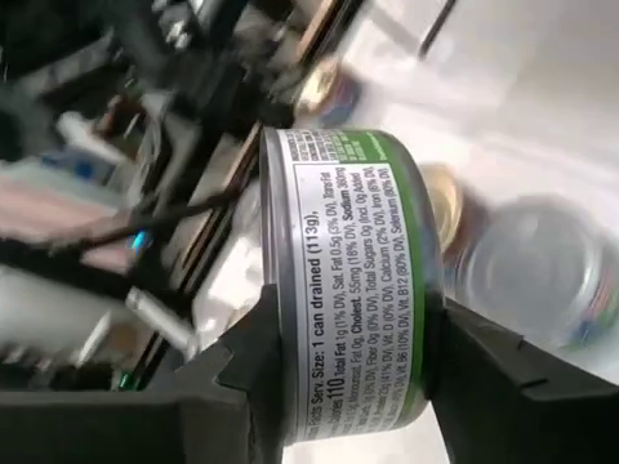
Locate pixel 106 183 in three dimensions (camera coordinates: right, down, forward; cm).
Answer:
(-149.7, -35.6, 311.0)

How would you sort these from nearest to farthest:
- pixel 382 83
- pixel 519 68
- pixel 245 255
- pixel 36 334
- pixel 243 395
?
pixel 243 395 < pixel 519 68 < pixel 382 83 < pixel 245 255 < pixel 36 334

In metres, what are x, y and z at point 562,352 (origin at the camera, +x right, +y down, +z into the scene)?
(0.141, 0.067, 0.230)

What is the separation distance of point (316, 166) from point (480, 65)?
0.341 metres

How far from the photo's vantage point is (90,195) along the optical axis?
3.137 metres

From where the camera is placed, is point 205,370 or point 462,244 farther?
point 462,244

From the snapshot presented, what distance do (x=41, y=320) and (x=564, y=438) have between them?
3684mm

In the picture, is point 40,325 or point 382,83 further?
point 40,325

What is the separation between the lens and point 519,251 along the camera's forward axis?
0.795 ft

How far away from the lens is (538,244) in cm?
23.4

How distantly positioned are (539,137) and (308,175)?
0.264 metres

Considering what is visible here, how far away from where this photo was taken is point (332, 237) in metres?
0.092

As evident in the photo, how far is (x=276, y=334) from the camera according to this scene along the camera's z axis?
84 millimetres

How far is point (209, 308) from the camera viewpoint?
0.694m

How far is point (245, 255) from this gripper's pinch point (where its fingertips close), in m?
0.555

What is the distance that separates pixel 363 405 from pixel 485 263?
190 millimetres

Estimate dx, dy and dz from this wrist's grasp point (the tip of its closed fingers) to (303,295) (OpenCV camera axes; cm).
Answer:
(-1.3, -0.6, -2.0)

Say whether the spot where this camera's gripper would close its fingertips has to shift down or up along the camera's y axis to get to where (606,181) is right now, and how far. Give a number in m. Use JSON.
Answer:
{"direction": "up", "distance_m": 0.050}

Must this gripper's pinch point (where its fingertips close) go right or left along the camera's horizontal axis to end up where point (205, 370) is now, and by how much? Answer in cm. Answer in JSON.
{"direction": "left", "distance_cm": 2.8}

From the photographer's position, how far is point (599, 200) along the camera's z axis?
24.8 centimetres

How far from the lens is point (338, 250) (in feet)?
0.300

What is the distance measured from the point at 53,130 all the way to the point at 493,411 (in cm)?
25.2

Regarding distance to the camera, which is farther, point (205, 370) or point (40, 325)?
point (40, 325)

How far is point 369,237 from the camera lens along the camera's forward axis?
0.093m

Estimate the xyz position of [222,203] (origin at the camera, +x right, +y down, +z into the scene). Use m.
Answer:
(-0.144, -0.048, 0.700)

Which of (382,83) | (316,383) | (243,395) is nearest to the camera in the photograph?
(243,395)
